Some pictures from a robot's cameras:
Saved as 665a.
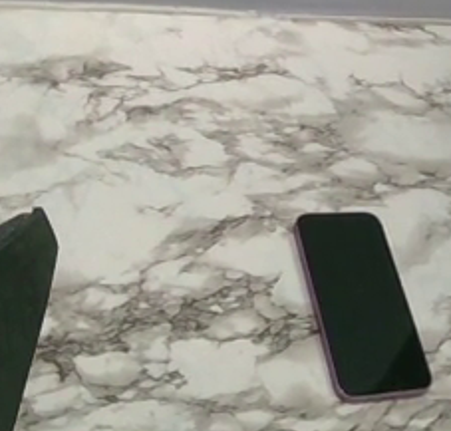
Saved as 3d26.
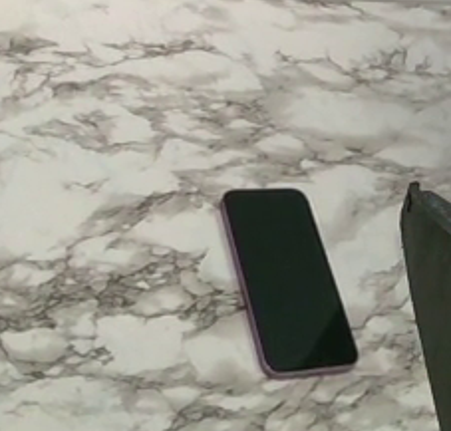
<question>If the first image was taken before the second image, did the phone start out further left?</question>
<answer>No.</answer>
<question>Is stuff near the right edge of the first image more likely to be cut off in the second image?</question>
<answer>No.</answer>
